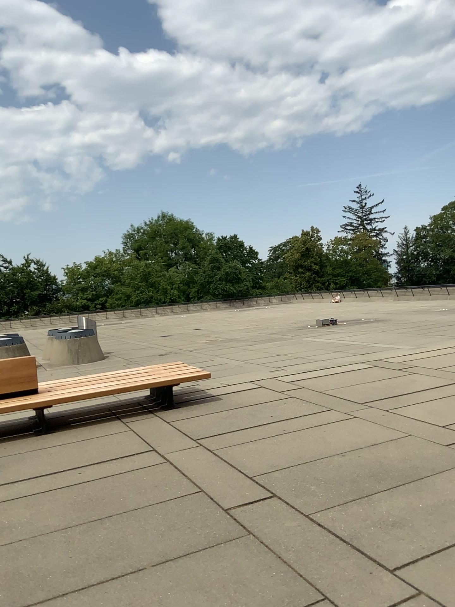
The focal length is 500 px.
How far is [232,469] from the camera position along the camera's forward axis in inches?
159

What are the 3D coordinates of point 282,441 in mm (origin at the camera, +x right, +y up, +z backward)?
(494, -1284, -4645)

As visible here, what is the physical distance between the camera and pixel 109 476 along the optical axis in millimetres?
4133

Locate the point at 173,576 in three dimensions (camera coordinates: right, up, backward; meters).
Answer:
(-0.29, -1.44, -2.65)

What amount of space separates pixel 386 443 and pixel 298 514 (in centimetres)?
152

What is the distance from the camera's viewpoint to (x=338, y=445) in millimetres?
4430

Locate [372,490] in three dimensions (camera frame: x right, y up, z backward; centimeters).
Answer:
(100, -131, -350)

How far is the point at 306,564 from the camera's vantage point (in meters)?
2.67

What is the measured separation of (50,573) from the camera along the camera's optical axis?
9.02 ft

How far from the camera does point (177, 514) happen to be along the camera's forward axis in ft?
10.9

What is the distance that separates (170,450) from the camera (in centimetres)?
464

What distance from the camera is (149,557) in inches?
112

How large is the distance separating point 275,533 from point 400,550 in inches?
28.0

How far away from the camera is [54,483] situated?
161 inches
